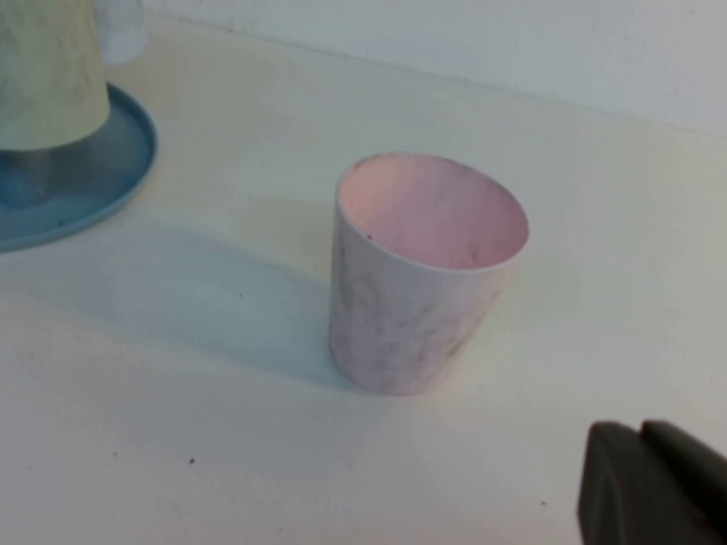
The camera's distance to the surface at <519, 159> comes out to 16 inches.
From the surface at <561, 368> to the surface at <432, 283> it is 5 inches.
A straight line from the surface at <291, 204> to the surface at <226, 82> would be 5 inches long.
